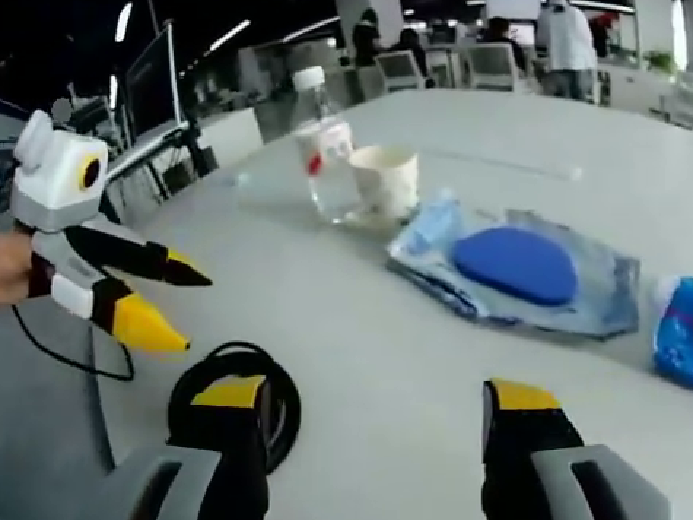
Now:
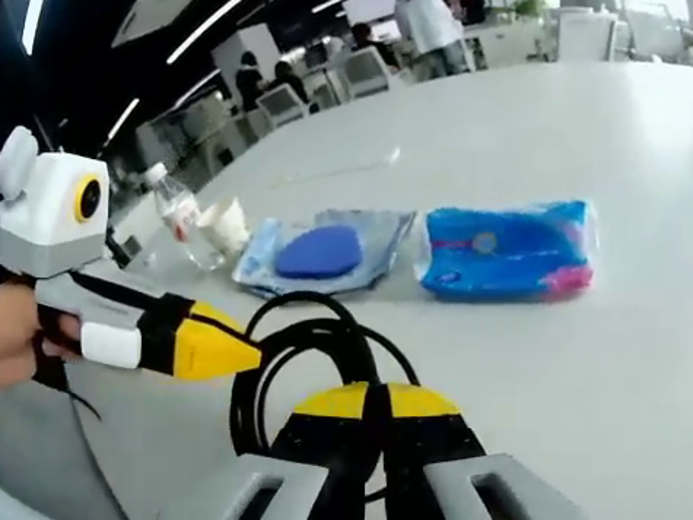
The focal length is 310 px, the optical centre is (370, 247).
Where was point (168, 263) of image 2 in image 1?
[268, 194]
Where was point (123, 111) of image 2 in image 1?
[231, 29]
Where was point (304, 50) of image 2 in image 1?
[425, 25]
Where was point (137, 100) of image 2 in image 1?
[248, 22]
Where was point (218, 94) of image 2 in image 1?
[331, 40]
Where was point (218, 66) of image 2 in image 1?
[338, 14]
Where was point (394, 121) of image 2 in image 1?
[560, 132]
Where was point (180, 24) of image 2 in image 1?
out of view
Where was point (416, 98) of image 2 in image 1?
[575, 115]
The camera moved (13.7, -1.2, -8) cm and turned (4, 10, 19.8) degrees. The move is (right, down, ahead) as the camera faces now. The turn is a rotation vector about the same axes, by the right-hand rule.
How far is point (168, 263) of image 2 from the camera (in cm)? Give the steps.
Same point in image 1: (268, 194)
Lens distortion: too large to triangulate
Depth ≈ 53.3 cm
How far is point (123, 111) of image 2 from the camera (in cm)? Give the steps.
Same point in image 1: (231, 29)
Lens distortion: too large to triangulate
Depth ≈ 356.1 cm
